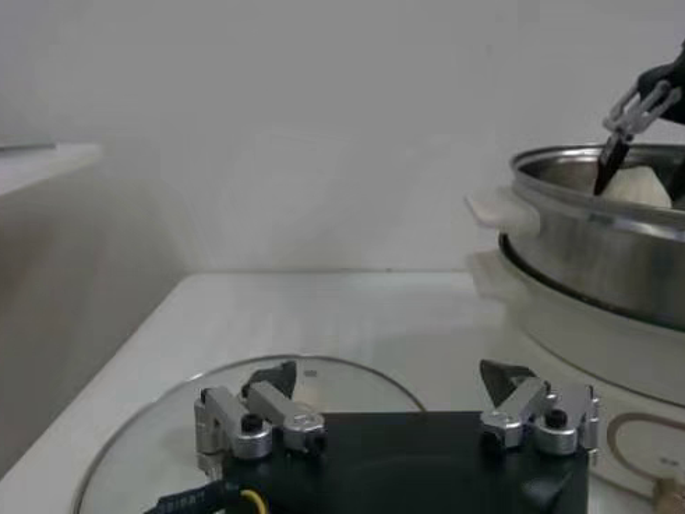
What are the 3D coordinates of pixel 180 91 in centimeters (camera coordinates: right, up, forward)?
(-22.3, 22.8, 64.5)

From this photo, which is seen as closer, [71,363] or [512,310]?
[512,310]

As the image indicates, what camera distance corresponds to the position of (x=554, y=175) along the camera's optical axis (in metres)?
0.45

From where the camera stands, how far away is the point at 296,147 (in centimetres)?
66.3

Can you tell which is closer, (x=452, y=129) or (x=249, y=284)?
(x=452, y=129)

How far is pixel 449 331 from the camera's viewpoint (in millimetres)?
554

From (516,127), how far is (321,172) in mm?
285

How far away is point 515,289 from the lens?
35.9cm

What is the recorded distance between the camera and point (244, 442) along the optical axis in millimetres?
155

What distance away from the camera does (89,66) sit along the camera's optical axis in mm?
641

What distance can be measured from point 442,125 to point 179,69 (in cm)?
37.0

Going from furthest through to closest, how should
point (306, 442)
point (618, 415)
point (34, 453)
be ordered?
point (34, 453)
point (618, 415)
point (306, 442)

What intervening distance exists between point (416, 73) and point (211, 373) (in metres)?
0.46

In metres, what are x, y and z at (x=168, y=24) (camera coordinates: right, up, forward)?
(-0.230, 0.306, 0.615)

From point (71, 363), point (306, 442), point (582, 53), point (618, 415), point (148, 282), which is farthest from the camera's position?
point (71, 363)

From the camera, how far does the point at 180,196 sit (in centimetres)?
69.9

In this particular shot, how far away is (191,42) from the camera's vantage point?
0.62 m

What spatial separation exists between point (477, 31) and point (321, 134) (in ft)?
0.82

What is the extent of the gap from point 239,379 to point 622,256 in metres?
0.37

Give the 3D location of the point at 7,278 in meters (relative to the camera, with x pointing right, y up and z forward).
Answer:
(-0.539, -0.035, 0.760)

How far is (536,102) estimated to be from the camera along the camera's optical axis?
24.43 inches

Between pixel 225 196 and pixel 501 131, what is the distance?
1.353ft

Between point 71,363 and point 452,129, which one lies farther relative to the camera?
point 71,363
